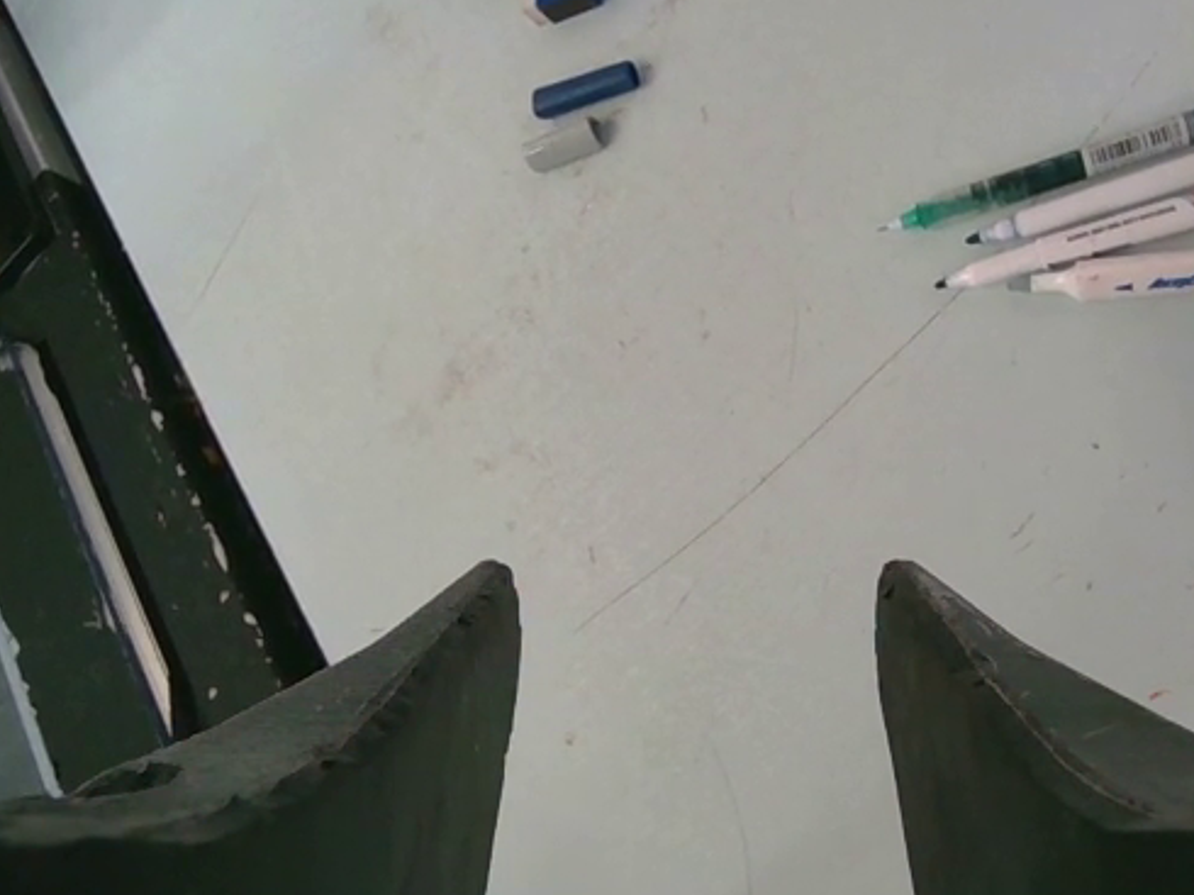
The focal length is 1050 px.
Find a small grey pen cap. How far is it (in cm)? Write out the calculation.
Location: (571, 140)
Endpoints: (528, 159), (600, 130)
Size in pixels = sqrt((600 - 528)^2 + (159 - 130)^2) = 78 px
Real size: about 3.0 cm
Distance from the camera = focal length * real size / size in pixels = 1050 * 3.0 / 78 = 40.4 cm
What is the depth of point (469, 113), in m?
0.430
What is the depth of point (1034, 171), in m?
0.323
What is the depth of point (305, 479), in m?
0.426
